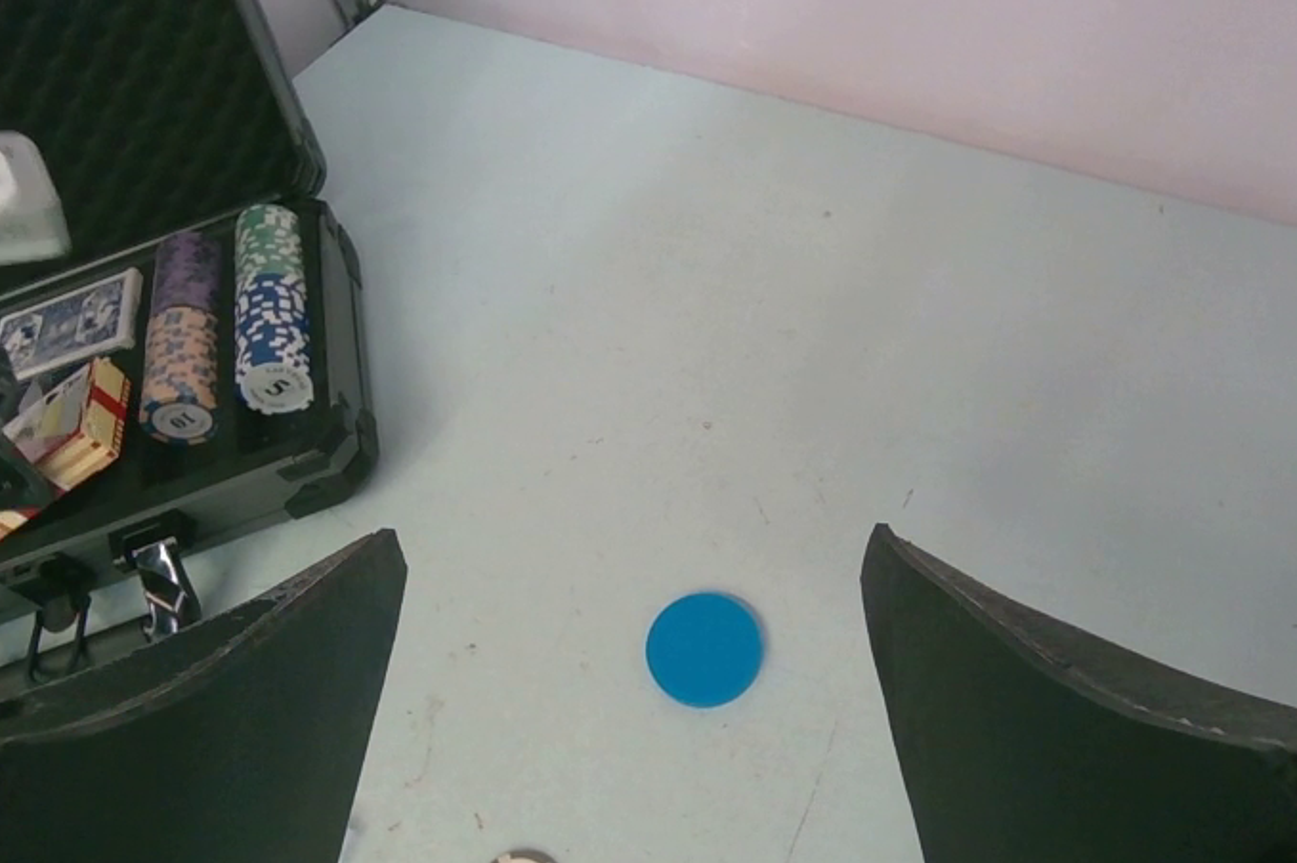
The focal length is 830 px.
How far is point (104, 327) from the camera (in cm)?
47.2
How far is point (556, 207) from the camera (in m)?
0.540
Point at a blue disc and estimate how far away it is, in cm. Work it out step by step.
Location: (705, 640)
Edges: (646, 650), (763, 650)
Size in the image = 763 - 646 = 117 px
True size ≈ 5.0 cm
Depth = focal length * true size / size in the image = 830 * 5.0 / 117 = 35.5 cm
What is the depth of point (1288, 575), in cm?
32.7
